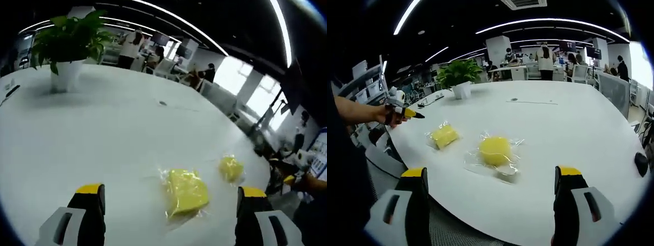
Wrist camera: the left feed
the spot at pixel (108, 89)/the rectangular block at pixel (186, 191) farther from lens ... the spot at pixel (108, 89)
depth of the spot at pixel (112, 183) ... 18.5 cm
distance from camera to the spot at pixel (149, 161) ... 26.4 cm
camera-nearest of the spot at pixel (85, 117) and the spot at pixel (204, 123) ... the spot at pixel (85, 117)
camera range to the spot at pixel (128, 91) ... 53.7 cm
